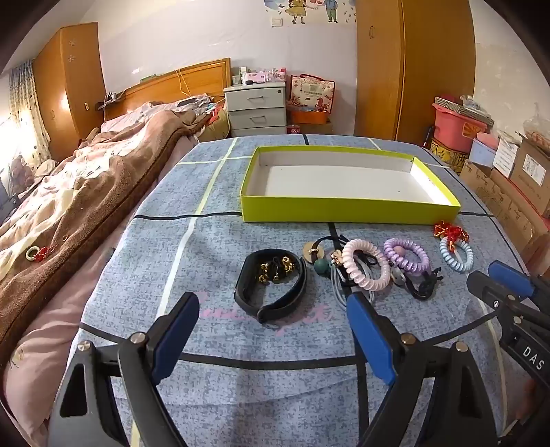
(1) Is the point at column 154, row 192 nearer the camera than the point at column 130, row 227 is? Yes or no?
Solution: No
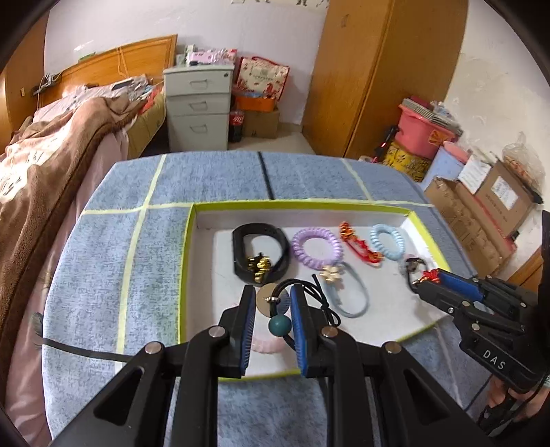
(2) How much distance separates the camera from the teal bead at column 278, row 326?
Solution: Approximately 11.3 cm.
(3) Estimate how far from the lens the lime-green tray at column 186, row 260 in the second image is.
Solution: Somewhere near 15.4 cm.
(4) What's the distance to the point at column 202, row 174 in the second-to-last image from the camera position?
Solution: I'd estimate 32.1 cm.
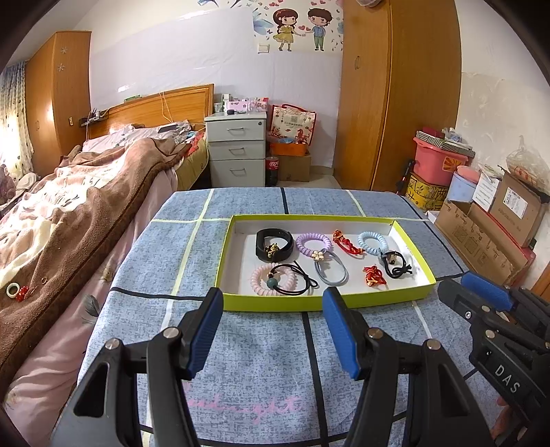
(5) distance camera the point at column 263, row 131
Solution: Around 120.4 cm.
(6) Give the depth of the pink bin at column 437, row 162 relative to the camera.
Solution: I'd say 76.6 cm.
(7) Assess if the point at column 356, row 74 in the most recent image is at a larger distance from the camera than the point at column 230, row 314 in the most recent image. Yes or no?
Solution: Yes
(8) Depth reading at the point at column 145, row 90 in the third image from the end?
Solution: Roughly 132.8 cm.
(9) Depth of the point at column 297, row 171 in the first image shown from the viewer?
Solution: About 30.7 cm from the camera.
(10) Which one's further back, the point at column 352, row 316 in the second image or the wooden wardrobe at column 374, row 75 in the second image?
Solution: That's the wooden wardrobe at column 374, row 75 in the second image.
